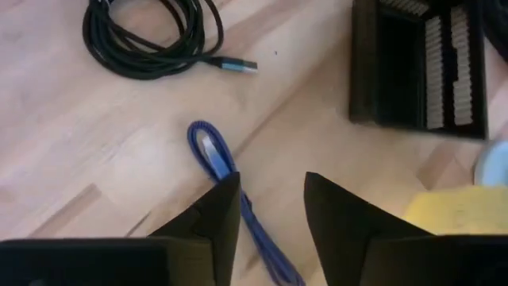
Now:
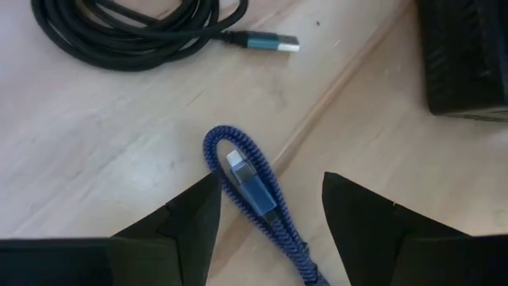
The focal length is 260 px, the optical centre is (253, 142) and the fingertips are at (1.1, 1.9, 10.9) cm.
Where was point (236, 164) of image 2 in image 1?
[207, 146]
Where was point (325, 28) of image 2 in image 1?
[281, 57]
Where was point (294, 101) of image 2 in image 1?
[252, 106]
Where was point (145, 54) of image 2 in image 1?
[153, 70]
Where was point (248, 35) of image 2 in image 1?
[223, 60]
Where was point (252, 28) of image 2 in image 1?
[226, 54]
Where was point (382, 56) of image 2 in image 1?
[319, 80]
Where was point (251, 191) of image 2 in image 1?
[217, 166]
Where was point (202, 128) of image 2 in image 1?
[186, 120]
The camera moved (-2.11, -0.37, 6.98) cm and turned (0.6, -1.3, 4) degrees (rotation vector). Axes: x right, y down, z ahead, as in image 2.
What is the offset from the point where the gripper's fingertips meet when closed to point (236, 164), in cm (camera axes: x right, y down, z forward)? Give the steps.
In image 1: (207, 146)
Lens distortion: small
Corrected for the turn = (207, 146) rotated by (-0.6, 1.3, -4) degrees = (214, 152)
Disparity in x = 214 - 236 = -22 px
Pixels from centre = 214 - 253 = -39 px
Depth = (focal length * move right - pixels from centre * move ahead) / disparity = (260 * (-2.11) - (-39) * 6.98) / (-22) = (-548.6 - (-272.22)) / (-22) = -276.38 / (-22) = 12.6 cm
Right of the camera = (x - centre x) * depth / focal length = (236 - 253) * 12.6 / 260 = -0.8 cm
Down from the camera = (y - centre y) * depth / focal length = (164 - 142) * 12.6 / 260 = 1.1 cm
Offset = (right, down, depth) - fingertips = (-0.8, 1.1, 12.6) - (1.1, 1.9, 10.9) = (-1.9, -0.8, 1.7) cm
Would closing now pinch that exact spot? no
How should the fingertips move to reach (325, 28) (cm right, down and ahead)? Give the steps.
In image 1: (281, 57)
Lens distortion: small
Corrected for the turn = (281, 57) rotated by (-0.6, 1.3, -4) degrees = (281, 58)
Disparity in x = 281 - 325 = -44 px
Pixels from centre = 281 - 253 = 28 px
Depth = (focal length * move right - pixels from centre * move ahead) / disparity = (260 * (-2.11) - 28 * 6.98) / (-44) = (-548.6 - 195.44) / (-44) = -744.04 / (-44) = 16.9 cm
Right of the camera = (x - centre x) * depth / focal length = (325 - 253) * 16.9 / 260 = 4.7 cm
Down from the camera = (y - centre y) * depth / focal length = (28 - 142) * 16.9 / 260 = -7.4 cm
Offset = (right, down, depth) - fingertips = (4.7, -7.4, 16.9) - (1.1, 1.9, 10.9) = (3.6, -9.3, 6.0) cm
Would closing now pinch that exact spot? no
